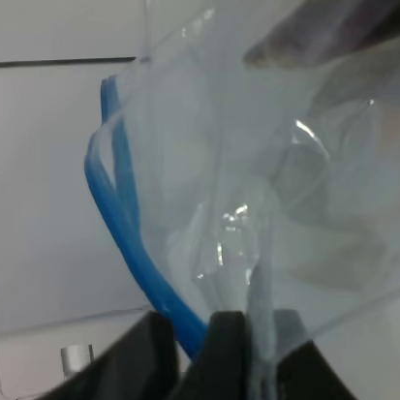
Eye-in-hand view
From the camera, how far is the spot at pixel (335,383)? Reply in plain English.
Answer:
The z-distance from the camera to the spot at pixel (335,383) is 8.8 cm.
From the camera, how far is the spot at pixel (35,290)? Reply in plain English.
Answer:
The z-distance from the camera to the spot at pixel (35,290) is 90.0 cm.
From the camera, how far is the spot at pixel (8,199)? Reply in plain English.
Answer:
The z-distance from the camera to the spot at pixel (8,199) is 82.7 cm.
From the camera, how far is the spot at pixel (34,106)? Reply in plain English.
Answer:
The z-distance from the camera to the spot at pixel (34,106) is 78.7 cm.
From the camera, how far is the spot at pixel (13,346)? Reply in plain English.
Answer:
The z-distance from the camera to the spot at pixel (13,346) is 134.9 cm.
